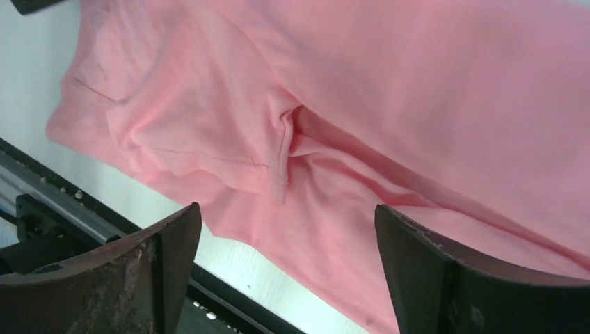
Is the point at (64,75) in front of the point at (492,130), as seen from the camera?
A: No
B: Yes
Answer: A: No
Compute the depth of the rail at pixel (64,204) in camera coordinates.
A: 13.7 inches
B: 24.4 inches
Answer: A: 13.7 inches
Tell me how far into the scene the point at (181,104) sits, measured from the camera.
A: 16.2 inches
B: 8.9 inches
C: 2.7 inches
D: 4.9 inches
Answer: B: 8.9 inches
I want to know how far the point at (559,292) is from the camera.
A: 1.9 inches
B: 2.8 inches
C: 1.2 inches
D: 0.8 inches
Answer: A: 1.9 inches
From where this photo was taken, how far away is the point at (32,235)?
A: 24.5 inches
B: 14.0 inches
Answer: B: 14.0 inches
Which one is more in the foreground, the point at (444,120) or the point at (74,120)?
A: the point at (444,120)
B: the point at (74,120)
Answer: A: the point at (444,120)
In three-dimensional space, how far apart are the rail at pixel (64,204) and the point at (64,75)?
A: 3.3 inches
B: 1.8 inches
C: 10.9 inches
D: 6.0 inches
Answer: D: 6.0 inches
